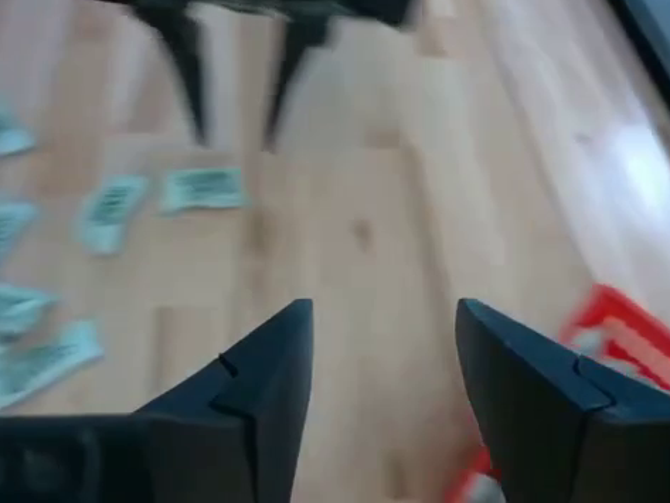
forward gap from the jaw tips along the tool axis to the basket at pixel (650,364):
0.108 m
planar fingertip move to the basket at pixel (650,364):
Right 0.146 m / down 0.087 m
